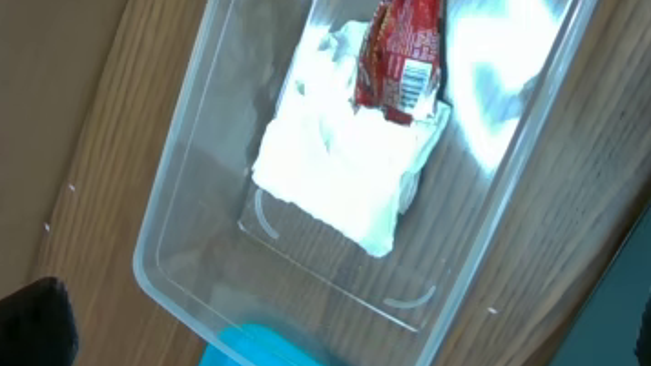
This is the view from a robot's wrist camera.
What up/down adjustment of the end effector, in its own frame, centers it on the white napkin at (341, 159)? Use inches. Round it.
down by 5 in
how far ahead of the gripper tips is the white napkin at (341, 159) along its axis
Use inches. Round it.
11 in
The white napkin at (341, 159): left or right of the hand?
left
